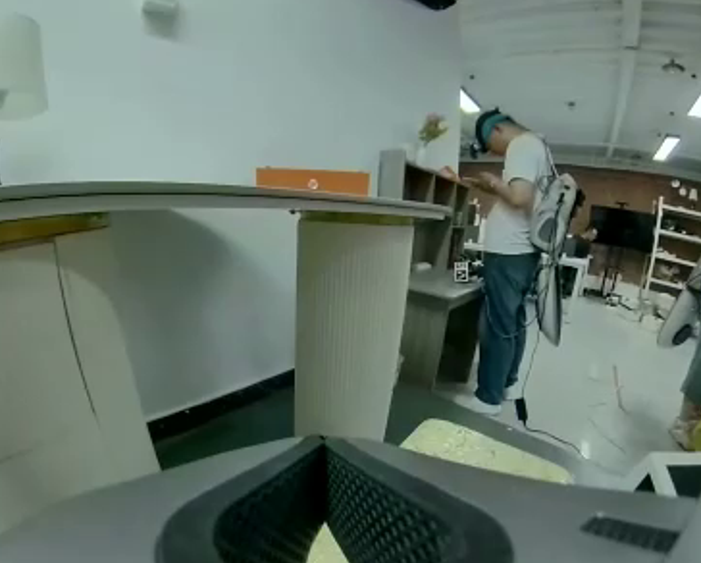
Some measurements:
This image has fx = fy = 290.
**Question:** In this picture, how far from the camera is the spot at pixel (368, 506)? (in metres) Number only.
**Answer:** 0.08

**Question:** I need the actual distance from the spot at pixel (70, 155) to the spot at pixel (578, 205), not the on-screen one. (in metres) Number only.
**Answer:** 1.91

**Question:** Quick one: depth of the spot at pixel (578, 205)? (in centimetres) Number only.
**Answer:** 122

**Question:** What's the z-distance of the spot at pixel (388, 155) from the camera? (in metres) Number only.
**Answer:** 1.32

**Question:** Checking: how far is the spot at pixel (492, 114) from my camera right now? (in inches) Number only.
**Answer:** 54

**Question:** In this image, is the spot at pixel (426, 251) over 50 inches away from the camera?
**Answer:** Yep.

